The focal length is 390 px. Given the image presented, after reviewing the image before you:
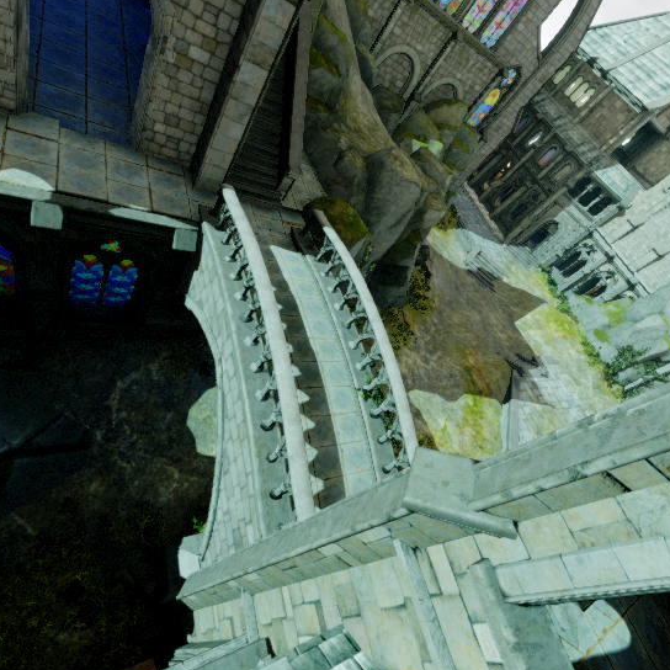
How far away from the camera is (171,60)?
33.4 feet

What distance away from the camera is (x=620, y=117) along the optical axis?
33.8 metres

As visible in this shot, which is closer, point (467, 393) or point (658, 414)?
point (658, 414)

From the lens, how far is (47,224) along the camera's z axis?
9.52m

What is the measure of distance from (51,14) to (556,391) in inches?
1312

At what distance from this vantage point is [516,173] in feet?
131

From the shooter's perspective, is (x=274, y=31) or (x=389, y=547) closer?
(x=389, y=547)

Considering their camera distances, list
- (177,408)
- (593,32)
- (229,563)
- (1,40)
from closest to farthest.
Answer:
(229,563)
(1,40)
(177,408)
(593,32)

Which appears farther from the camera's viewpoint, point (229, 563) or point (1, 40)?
point (1, 40)

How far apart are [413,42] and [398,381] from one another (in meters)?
27.0

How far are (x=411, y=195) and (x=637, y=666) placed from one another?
16186 millimetres

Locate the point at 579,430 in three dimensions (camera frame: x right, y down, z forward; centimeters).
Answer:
(198, 77, 316)

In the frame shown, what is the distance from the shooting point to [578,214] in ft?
122

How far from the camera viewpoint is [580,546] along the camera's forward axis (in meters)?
3.08

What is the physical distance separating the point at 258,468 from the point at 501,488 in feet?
18.5

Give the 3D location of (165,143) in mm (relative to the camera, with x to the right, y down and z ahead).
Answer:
(-5134, -5814, 11972)

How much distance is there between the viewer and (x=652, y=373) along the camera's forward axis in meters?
32.7

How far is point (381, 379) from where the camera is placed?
33.2 ft

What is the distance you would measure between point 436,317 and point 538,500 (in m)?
25.9

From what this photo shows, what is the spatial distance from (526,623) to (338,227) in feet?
42.0

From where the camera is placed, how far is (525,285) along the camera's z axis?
35.5 metres

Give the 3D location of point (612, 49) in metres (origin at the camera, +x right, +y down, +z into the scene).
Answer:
(25.40, -26.07, 35.30)

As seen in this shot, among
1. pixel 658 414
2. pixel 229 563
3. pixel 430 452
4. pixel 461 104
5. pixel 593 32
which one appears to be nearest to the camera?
pixel 658 414
